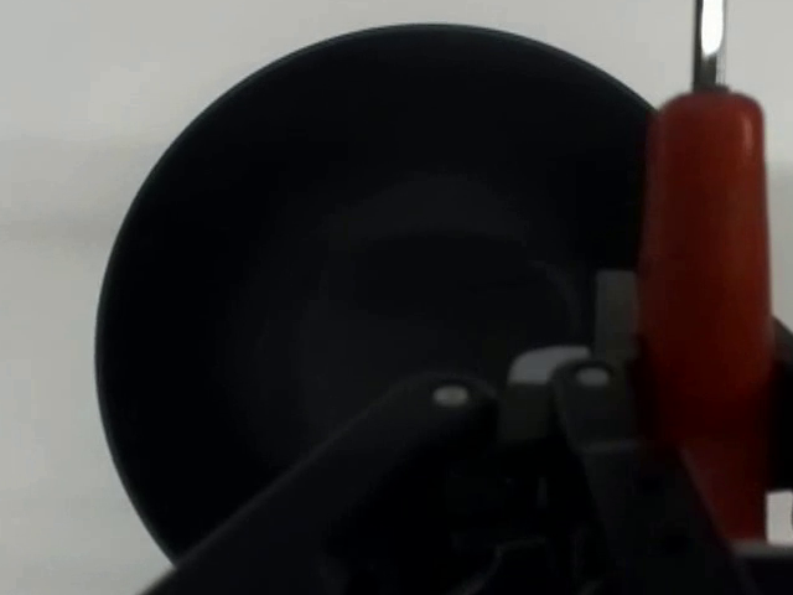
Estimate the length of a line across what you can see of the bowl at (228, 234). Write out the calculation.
Physical size: about 18.5 cm
Opposite edges: (98, 377), (635, 95)
Size in pixels = sqrt((635 - 98)^2 + (377 - 95)^2) = 607 px
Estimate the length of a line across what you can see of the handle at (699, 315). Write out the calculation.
Physical size: about 2.0 cm
Opposite edges: (637, 319), (771, 312)
Size in pixels = sqrt((771 - 637)^2 + (319 - 312)^2) = 134 px
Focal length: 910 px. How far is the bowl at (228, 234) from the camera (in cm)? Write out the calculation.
Depth = focal length * physical size / size in pixels = 910 * 18.5 / 607 = 27.7 cm
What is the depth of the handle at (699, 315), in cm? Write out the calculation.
Depth = focal length * physical size / size in pixels = 910 * 2.0 / 134 = 13.6 cm
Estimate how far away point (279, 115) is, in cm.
28.7
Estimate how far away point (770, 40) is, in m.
0.37
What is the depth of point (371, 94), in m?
0.29
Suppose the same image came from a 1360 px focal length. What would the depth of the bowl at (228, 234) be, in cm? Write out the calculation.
Depth = focal length * physical size / size in pixels = 1360 * 18.5 / 607 = 41.4 cm
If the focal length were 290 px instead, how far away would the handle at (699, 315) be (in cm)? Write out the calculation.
Depth = focal length * physical size / size in pixels = 290 * 2.0 / 134 = 4.3 cm
